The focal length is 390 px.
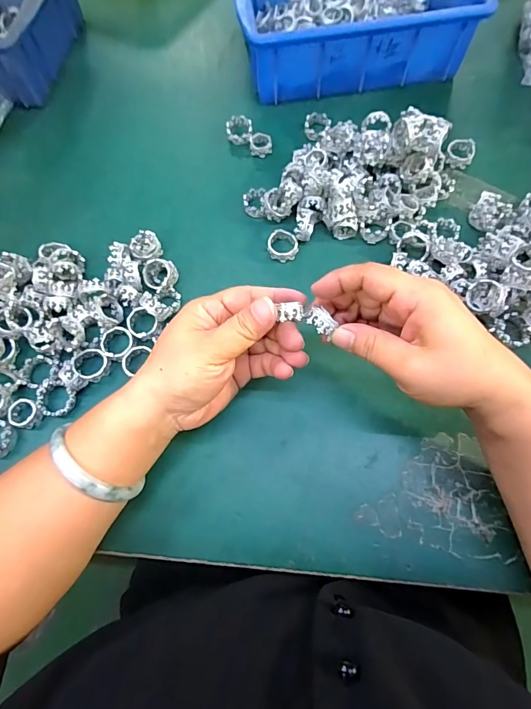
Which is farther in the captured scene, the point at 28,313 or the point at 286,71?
the point at 286,71

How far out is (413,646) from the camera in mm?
194

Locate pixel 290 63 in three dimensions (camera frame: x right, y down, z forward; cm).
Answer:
(2.5, -29.0, 38.4)

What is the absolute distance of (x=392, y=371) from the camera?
22.7 cm

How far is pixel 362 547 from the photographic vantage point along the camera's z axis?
0.273 metres

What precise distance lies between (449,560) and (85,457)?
0.255m

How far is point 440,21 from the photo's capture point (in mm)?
366

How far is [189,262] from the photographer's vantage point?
1.167ft

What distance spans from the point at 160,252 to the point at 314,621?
30.9cm

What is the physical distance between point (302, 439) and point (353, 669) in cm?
14.8

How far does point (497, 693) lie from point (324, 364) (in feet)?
0.706

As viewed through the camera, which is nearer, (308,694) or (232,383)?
(308,694)

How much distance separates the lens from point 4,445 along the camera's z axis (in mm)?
296

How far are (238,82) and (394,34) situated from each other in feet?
0.554

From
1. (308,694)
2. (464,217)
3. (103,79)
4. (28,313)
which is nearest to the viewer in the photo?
(308,694)

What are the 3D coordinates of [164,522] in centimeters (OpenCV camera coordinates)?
(-7.3, 12.2, 28.0)

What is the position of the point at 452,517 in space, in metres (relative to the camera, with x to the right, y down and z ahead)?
(0.135, 0.118, 0.279)

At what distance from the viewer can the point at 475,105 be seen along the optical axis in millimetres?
414

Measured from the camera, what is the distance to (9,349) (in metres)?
0.319

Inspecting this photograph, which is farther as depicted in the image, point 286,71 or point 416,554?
point 286,71

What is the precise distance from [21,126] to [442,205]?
448 mm

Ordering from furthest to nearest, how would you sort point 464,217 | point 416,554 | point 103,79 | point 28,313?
point 103,79 → point 464,217 → point 28,313 → point 416,554

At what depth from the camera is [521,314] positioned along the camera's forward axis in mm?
315
